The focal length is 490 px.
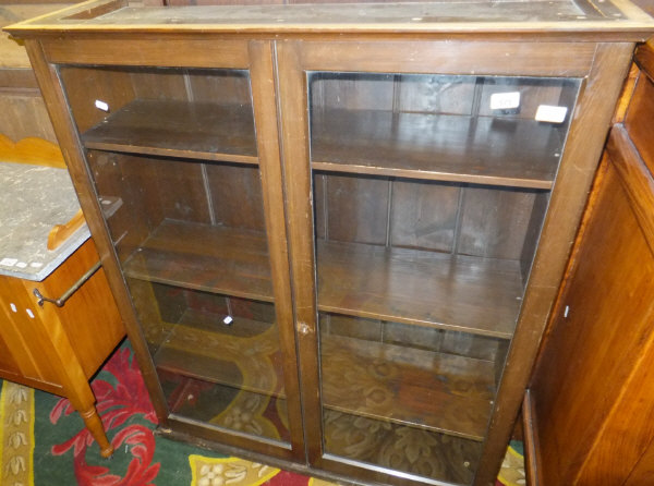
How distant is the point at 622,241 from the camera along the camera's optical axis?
3.17ft

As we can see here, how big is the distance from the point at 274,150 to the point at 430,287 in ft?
1.88

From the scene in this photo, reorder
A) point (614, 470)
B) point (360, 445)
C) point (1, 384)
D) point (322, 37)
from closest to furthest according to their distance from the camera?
point (322, 37) → point (614, 470) → point (360, 445) → point (1, 384)

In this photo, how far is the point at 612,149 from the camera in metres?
1.01

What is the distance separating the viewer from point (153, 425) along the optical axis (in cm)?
179

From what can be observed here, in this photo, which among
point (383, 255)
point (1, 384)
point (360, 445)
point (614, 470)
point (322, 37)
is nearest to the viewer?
point (322, 37)

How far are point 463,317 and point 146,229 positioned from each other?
92 centimetres

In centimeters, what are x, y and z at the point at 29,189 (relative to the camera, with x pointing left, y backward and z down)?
(100, -165, -18)

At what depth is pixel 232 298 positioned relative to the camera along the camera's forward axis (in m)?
1.67

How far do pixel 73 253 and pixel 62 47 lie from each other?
0.64 metres

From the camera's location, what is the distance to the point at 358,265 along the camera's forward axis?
1357mm

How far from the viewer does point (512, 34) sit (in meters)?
0.75

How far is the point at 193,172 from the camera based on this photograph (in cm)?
144

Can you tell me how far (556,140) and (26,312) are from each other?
1398mm

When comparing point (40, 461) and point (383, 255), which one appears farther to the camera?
point (40, 461)

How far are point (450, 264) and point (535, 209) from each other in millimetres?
295

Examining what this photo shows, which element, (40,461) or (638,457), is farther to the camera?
(40,461)

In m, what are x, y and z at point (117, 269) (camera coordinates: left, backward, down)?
(0.56, -1.32, 0.07)

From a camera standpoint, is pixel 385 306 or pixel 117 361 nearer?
pixel 385 306

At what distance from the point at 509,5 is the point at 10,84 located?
158cm

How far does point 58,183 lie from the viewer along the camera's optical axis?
1679mm

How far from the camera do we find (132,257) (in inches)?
53.9

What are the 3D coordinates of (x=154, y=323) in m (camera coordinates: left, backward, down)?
(0.54, -1.54, 0.25)
